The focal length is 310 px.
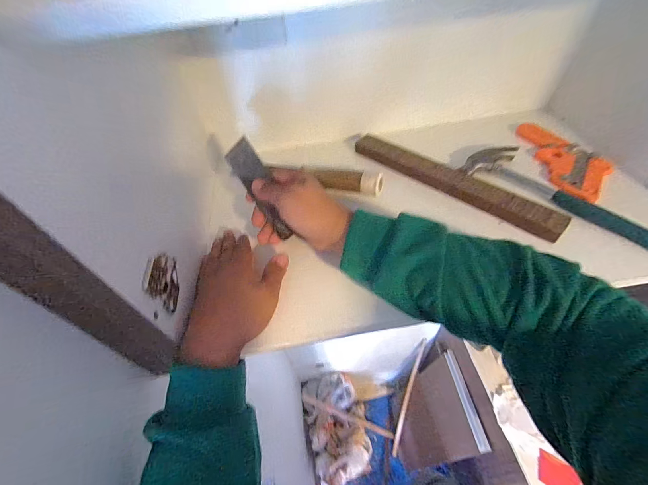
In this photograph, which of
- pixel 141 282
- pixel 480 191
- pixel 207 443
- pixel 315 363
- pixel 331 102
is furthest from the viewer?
pixel 315 363

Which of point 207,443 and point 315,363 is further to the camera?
point 315,363

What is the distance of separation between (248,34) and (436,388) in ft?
4.784

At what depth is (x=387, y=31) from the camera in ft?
1.518

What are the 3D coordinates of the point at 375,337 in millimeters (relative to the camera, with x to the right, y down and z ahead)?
(293, 543, 1758)

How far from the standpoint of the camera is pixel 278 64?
44.9cm

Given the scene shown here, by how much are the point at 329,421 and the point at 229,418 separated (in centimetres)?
137.2

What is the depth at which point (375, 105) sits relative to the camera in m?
0.529

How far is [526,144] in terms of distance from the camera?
0.498 metres

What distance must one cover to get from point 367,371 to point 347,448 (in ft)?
1.329

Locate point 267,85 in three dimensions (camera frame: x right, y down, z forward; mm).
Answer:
(-85, -239, 466)

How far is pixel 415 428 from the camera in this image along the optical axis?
1508 millimetres

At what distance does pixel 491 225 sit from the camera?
41.2 centimetres

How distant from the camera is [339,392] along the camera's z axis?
154.1cm

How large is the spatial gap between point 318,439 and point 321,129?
1463mm

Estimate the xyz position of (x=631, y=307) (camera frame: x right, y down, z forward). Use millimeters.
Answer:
(231, 49, 231)

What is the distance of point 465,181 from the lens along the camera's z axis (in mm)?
433

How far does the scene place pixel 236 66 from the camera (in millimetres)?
434

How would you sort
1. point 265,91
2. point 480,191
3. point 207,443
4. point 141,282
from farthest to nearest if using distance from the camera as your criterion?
point 265,91, point 480,191, point 207,443, point 141,282

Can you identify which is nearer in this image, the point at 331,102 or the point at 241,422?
the point at 241,422

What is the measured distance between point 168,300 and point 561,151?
57.6cm

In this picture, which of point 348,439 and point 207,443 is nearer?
point 207,443

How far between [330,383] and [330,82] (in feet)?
4.617
